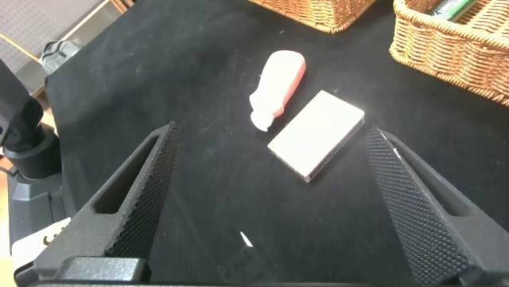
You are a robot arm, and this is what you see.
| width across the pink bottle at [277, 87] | 48mm. |
